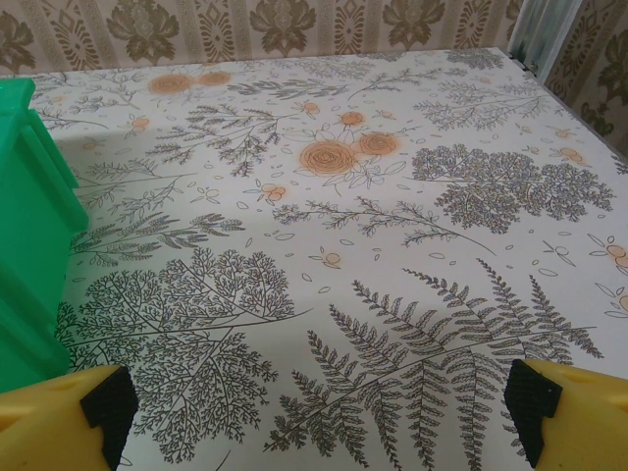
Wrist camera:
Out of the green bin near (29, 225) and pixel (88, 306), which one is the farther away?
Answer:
pixel (88, 306)
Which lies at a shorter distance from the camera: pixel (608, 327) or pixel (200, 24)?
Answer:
pixel (608, 327)
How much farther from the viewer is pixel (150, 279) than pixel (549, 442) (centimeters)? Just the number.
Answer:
12.6
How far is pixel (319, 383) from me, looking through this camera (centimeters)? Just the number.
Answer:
16.9
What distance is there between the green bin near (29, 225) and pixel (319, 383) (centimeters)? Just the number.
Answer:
14.6
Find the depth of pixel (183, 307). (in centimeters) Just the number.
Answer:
19.4
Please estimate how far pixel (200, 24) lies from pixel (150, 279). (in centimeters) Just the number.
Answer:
30.1
